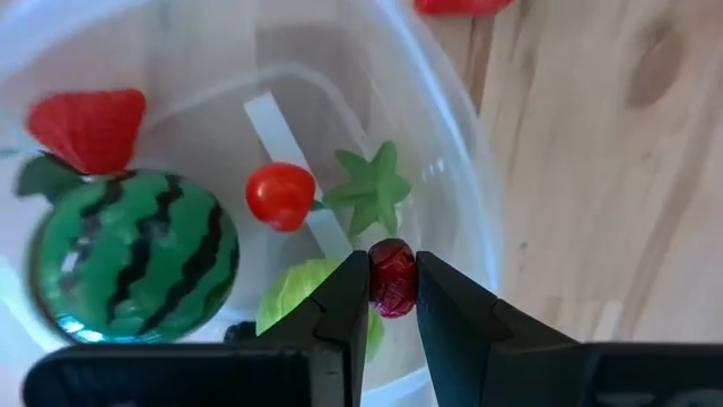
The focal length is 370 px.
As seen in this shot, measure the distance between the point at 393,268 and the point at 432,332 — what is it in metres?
0.020

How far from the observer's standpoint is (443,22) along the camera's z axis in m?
0.132

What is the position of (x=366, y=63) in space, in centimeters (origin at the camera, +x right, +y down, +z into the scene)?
(0.1, -5.4, 13.8)

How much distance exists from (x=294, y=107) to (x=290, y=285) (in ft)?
0.226

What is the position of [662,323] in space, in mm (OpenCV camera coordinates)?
(152, 59, 184)

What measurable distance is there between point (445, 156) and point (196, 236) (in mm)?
99

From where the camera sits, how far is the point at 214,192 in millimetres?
157

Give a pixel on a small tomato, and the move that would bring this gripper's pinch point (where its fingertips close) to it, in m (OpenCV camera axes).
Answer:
(280, 193), offset (-0.039, -0.024, 0.017)

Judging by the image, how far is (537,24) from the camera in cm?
13.2

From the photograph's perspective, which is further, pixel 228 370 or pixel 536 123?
pixel 536 123

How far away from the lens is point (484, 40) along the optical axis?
5.29 inches

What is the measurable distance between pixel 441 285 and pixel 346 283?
0.021 metres

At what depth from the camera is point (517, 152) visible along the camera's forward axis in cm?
15.0

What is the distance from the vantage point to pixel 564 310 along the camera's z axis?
181mm

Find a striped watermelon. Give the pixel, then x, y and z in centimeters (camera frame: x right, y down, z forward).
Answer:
(133, 259), at (-6.3, 1.4, 9.9)

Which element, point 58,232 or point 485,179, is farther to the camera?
point 485,179

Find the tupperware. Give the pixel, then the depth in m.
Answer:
[453, 180], 0.155 m

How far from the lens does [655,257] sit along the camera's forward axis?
0.169 metres

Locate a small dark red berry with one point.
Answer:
[393, 277]

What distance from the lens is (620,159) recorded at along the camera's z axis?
15.1 centimetres

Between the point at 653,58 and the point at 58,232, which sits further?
the point at 653,58
